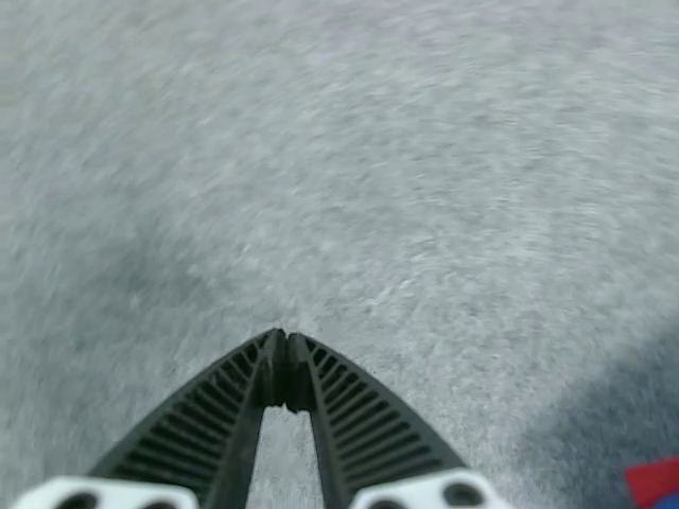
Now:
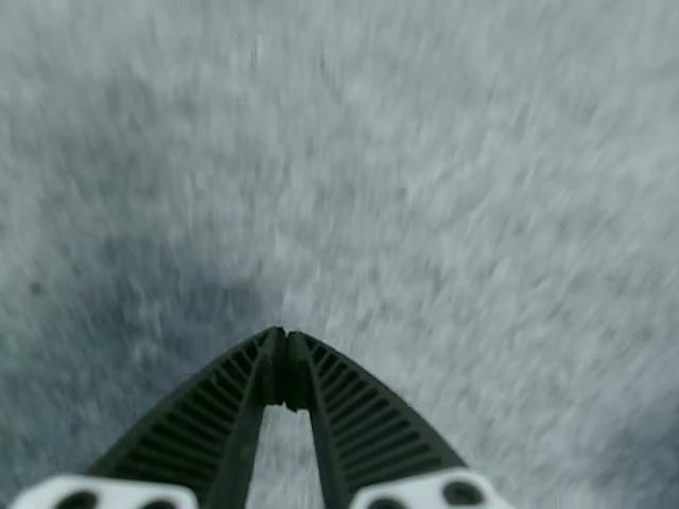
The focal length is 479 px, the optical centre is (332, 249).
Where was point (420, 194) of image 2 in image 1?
[387, 309]
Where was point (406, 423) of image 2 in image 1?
on the gripper
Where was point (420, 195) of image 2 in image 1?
[387, 310]
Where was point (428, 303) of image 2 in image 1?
[404, 377]
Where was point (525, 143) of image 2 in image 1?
[445, 260]
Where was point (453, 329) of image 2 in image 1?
[422, 390]
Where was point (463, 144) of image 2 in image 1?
[407, 270]
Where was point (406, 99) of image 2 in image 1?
[367, 249]
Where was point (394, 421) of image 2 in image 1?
on the gripper
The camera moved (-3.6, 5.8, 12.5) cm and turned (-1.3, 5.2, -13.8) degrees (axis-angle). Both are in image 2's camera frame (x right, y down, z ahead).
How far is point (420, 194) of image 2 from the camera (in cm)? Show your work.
Match in image 1: (387, 309)
Lens distortion: small
Corrected for the turn = (387, 309) rotated by (1.3, -5.2, 13.8) degrees = (329, 304)
Disparity in y = 304 - 194 = 110 px
Pixels from centre = 304 - 249 = 55 px
Depth = (focal length * move down - pixels from centre * move ahead) / disparity = (479 * 5.8 - 55 * 12.5) / 110 = (2778.2 - 687.5) / 110 = 2090.7 / 110 = 19.0 cm
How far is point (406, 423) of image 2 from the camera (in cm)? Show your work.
Match in image 1: it moves with the camera, so can't triangulate
Estimated depth: about 9.2 cm
